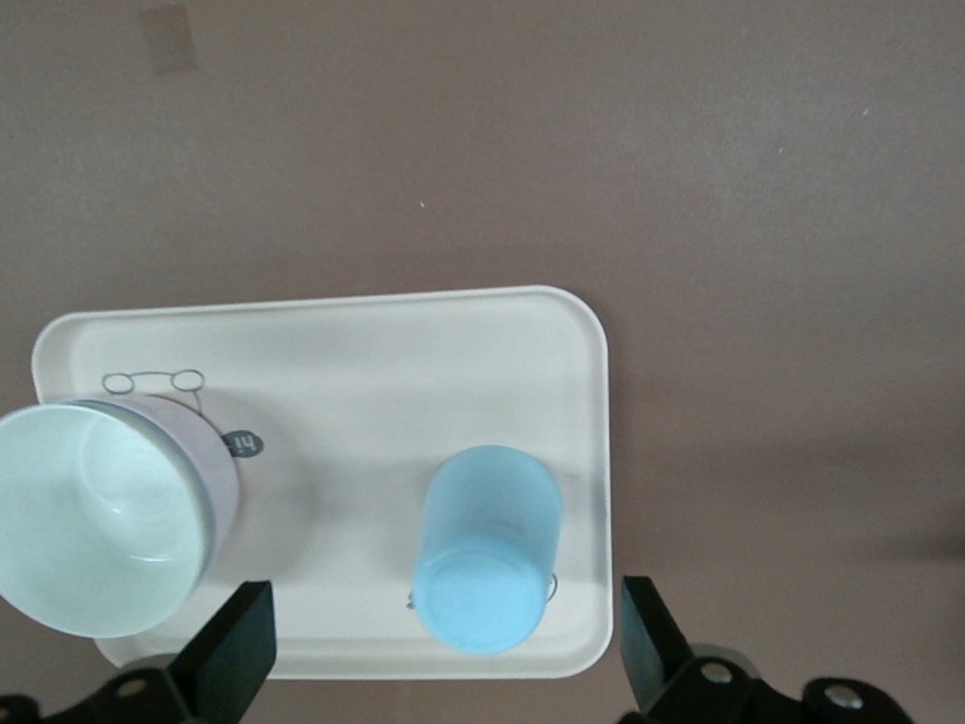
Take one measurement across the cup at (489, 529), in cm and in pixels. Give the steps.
Real size: about 10.2 cm
Opposite edges: (473, 654), (501, 447)
Size in pixels = sqrt((501 - 473)^2 + (654 - 447)^2) = 209 px
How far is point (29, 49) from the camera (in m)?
0.29
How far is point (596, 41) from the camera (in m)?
0.27
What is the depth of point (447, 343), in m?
0.30
